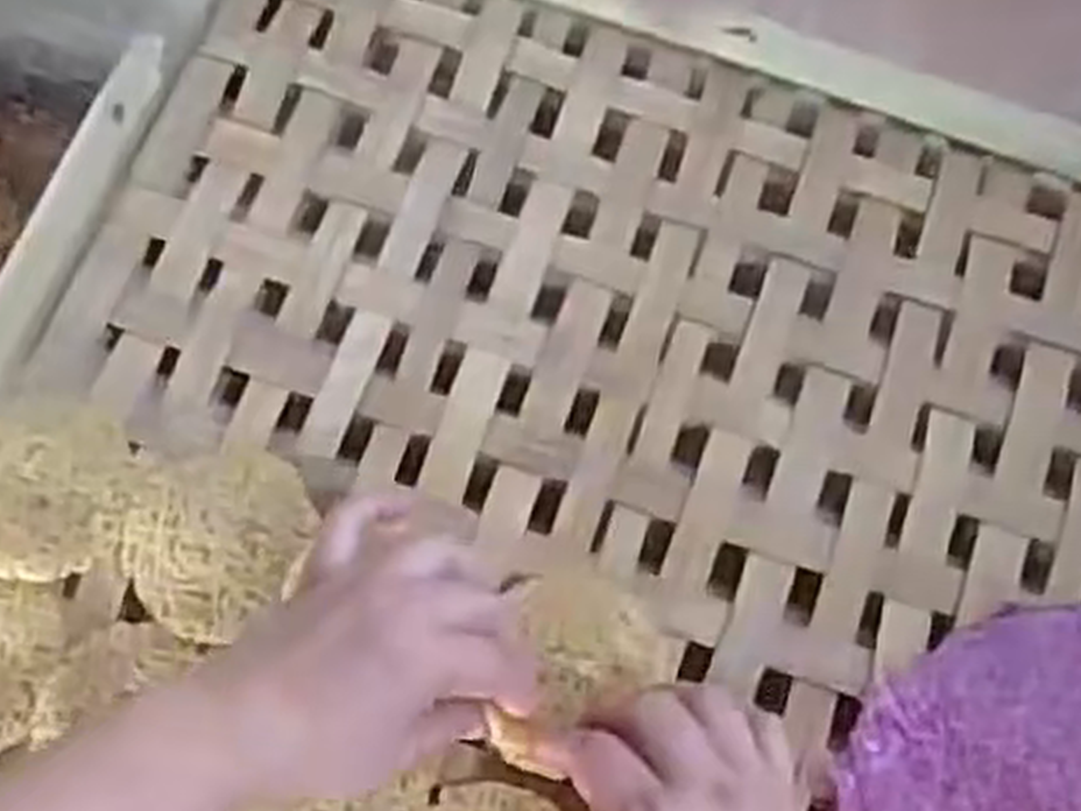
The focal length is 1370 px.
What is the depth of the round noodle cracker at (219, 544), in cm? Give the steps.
Edge pixels: (121, 537), (316, 537)
Physical size ≈ 7.7 cm
Apparent size = 316 - 121 = 195 px
Depth = focal length × physical size / apparent size = 1370 × 7.7 / 195 = 54.1 cm
